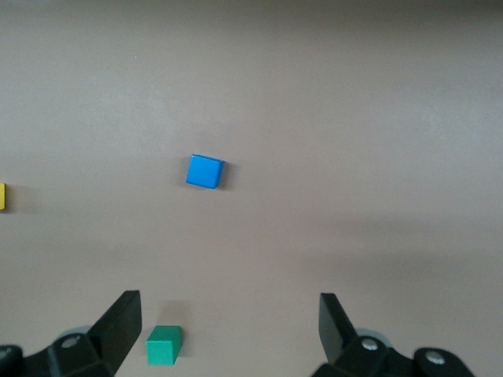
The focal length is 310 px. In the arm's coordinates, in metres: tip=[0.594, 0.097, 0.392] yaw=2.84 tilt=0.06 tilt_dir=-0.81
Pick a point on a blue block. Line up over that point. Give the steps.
Blue block: at (205, 169)
Going straight down, the gripper lands at: (257, 203)
Gap right in the picture ≈ -0.084 m
Gap up in the picture ≈ 0.065 m
Picture right, in the arm's axes = (cos(yaw), sin(yaw)) = (cos(2.84), sin(2.84)) = (-0.955, 0.297)
Picture up, in the arm's axes = (-sin(yaw), cos(yaw)) = (-0.297, -0.955)
Move = gap right · picture right + gap up · picture up = -0.084 · (-0.955, 0.297) + 0.065 · (-0.297, -0.955) = (0.061, -0.087) m
Target = tip + move = (0.594, 0.097) + (0.061, -0.087) = (0.655, 0.010) m
Length of the move = √(0.061² + (-0.087)²) = 0.106 m
Lined up before moving (within 0.02 m)? 0.106 ≥ 0.02, so no
